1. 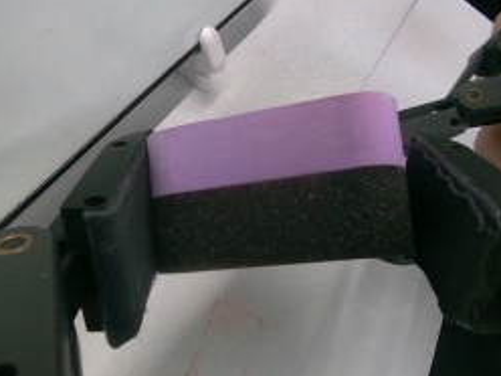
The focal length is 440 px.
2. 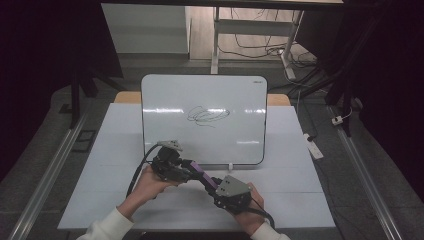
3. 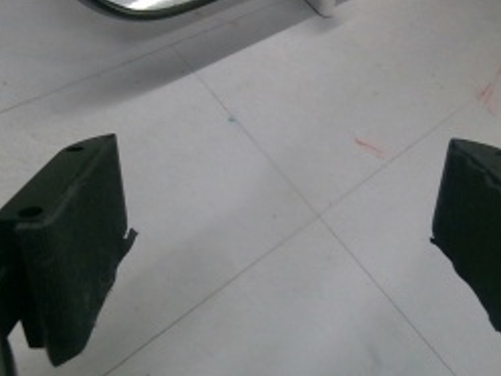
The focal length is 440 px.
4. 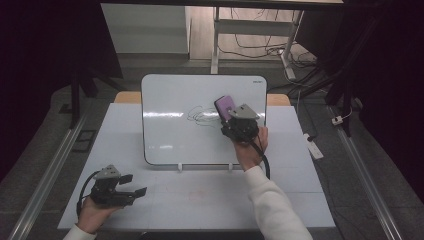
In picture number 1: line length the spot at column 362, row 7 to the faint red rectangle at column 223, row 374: 305 millimetres.
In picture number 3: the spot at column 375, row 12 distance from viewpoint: 227 millimetres.
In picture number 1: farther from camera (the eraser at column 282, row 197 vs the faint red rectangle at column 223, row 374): The faint red rectangle.
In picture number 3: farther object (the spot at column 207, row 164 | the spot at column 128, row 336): The spot at column 207, row 164.
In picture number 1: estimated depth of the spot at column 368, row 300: 231 millimetres.
